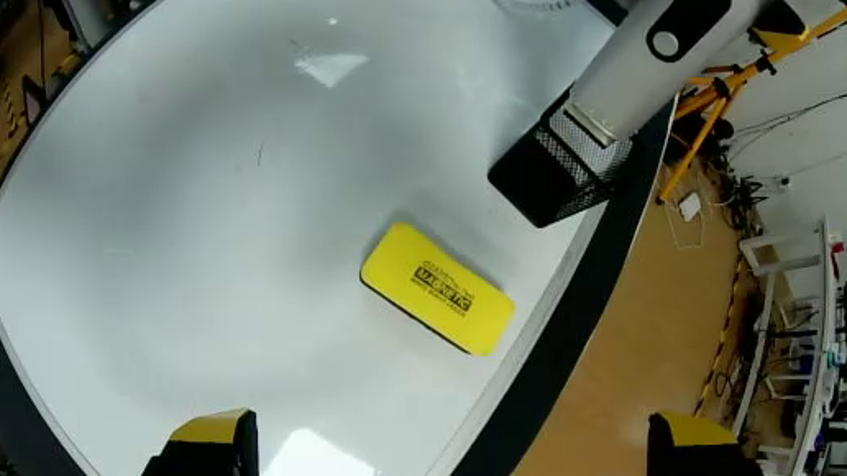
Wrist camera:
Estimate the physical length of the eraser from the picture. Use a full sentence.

The real-world length of the eraser comes to approximately 11.3 cm.

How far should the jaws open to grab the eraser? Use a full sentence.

The span of the eraser from edge to edge is 5.1 cm.

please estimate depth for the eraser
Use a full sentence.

Along the camera's viewing axis, the eraser is 24.1 cm out.

